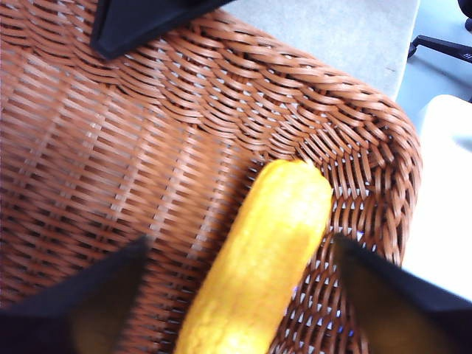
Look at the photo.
<question>Operator check: the basket @ 150,141 left or right of TCP?</question>
<answer>left</answer>
<question>What planar nudge makes the fingers point straight at the yellow corn cob @ 234,315 (cm)? Count right and down as positive.</question>
<answer>(-0.3, 5.0)</answer>
<question>If I want the jaws centered on the basket @ 150,141 vertically in the wrist view, how far up or down do I go (cm)? Positive means down.</question>
<answer>-2.1</answer>
